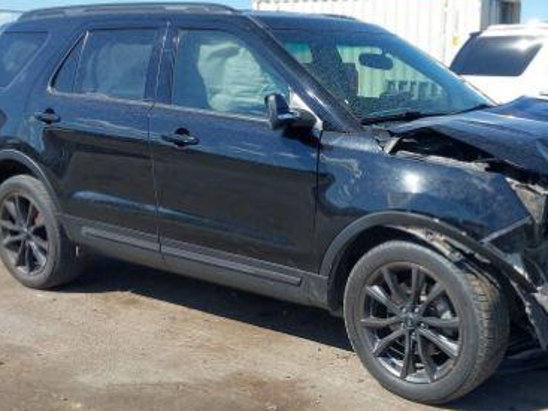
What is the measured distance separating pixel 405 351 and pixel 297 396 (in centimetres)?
60

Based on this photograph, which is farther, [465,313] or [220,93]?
[220,93]

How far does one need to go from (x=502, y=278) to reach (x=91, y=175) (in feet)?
9.15

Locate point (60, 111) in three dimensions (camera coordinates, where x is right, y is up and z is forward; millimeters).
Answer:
(-1390, 614, 5432)

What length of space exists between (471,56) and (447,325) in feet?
21.3

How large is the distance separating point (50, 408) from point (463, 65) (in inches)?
275

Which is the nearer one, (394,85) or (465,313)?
(465,313)

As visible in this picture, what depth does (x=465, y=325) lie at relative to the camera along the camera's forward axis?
3.64 metres

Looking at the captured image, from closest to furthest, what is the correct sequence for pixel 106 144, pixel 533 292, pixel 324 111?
pixel 533 292 < pixel 324 111 < pixel 106 144

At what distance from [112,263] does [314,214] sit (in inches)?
115

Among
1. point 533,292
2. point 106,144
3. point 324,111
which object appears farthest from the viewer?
point 106,144

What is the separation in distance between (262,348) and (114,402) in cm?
96

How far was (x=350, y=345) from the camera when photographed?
4.73 meters

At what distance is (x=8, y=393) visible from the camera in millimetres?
4205

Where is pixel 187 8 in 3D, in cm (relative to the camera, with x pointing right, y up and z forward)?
(-52, 119, 497)

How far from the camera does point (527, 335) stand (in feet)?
12.9

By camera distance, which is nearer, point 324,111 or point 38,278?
point 324,111

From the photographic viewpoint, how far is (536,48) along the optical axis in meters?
9.12

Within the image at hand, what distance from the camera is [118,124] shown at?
16.5ft

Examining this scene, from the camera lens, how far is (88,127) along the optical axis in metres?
5.21

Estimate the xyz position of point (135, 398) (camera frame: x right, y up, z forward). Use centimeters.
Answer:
(-70, -98, 413)

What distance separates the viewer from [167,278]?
20.3 feet

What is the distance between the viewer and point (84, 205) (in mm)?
5361
